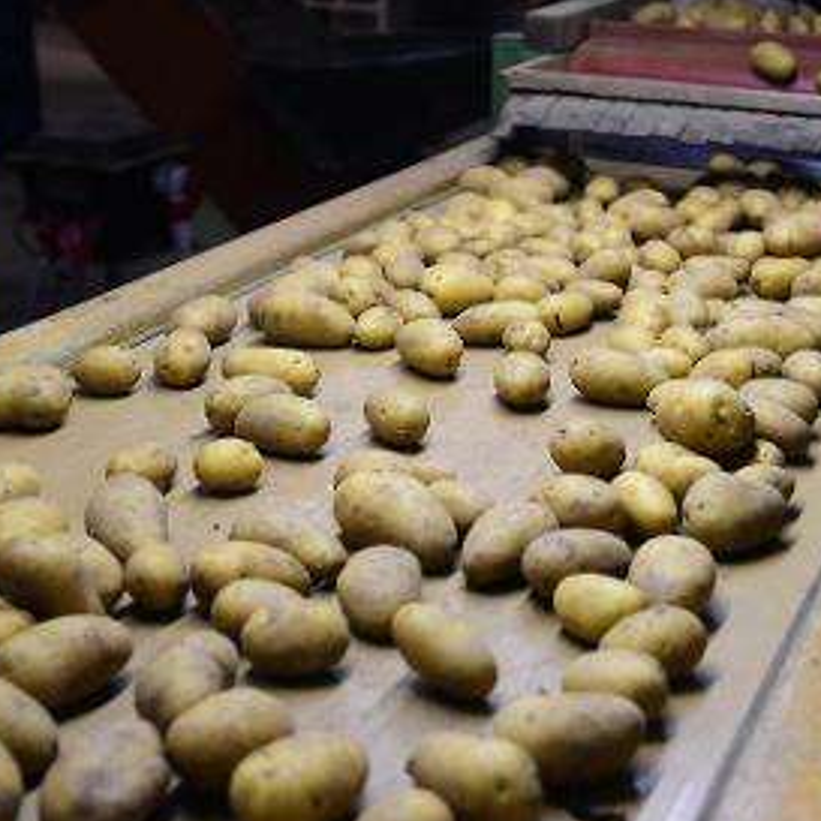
Can you tell how far the surface at (419,717) is from the camera? (Unit: centimeters)
Answer:
113.0 centimetres
i need the depth for the potato at (575,735)
(Unit: centimeters)
Answer:
105.3 centimetres
What's the depth of the surface at (1,789) in this frame? (Unit: centimeters)
Answer:
100.8 centimetres
From this vantage point, how far off is the surface at (726,681)? (Unit: centimeters)
Answer:
115.3 centimetres
At what distance from the camera does the surface at (554,750) appear? (Unit: centimeters)
Answer:
105.3 centimetres
